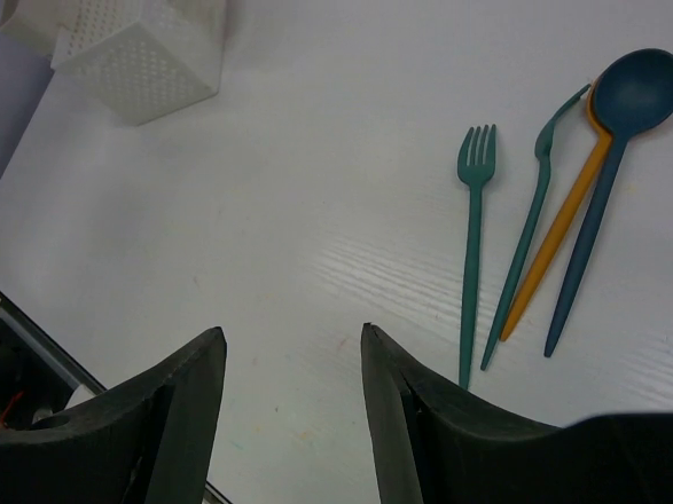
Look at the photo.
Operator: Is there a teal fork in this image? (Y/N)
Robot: Y
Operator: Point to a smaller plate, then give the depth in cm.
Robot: I'd need a view that shows the smaller plate, and this one doesn't.
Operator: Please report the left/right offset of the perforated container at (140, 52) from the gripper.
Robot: Left by 14.3 centimeters
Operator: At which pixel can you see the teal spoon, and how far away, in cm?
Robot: (616, 138), 25.1 centimeters
